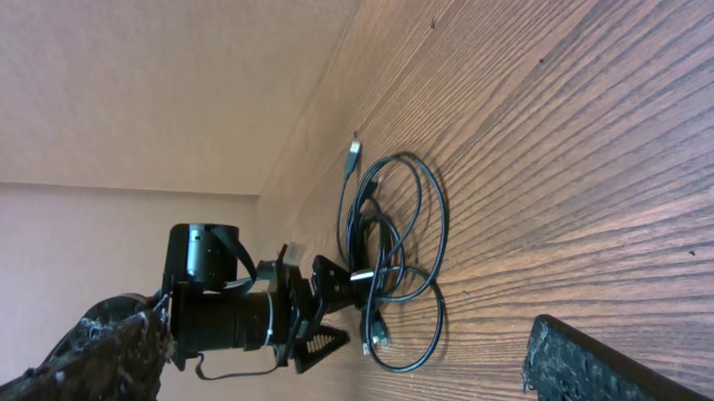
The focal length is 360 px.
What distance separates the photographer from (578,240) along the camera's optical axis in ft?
0.69

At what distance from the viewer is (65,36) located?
1.573 ft

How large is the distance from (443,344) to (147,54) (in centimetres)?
54.8

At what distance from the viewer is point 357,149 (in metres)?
0.47

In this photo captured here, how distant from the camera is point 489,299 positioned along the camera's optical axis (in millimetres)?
273

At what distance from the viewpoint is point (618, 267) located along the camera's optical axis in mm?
192

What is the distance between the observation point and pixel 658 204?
176 millimetres

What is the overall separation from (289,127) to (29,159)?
0.54 m

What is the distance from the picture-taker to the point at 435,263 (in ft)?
1.06

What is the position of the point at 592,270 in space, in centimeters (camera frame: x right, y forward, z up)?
(13.6, 20.4, -4.1)

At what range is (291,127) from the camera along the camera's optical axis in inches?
29.40

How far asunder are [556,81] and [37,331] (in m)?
1.12

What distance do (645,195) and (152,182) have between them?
3.210 feet

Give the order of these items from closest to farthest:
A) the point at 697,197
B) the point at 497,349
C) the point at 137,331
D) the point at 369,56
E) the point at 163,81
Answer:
the point at 137,331 < the point at 697,197 < the point at 497,349 < the point at 369,56 < the point at 163,81

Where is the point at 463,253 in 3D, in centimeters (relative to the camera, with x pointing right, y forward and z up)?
(9.0, 29.8, -4.5)

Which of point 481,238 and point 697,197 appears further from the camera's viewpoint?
point 481,238

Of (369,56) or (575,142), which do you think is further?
(369,56)

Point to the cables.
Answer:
(391, 238)
